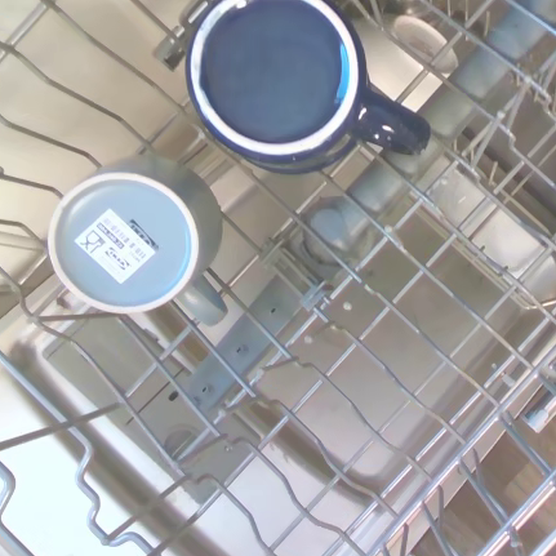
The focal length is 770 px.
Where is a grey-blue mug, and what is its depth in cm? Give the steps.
Pixel: (137, 244)
Edge pixels: (48, 239), (219, 239)
Size in the image = 219 − 48 = 171 px
Real size ≈ 9.5 cm
Depth = focal length × real size ÷ size in the image = 770 × 9.5 ÷ 171 = 42.8 cm
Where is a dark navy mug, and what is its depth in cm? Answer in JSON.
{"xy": [280, 70], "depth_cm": 41.6}
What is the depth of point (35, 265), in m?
0.81
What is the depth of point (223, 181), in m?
0.81
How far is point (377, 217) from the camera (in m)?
0.50
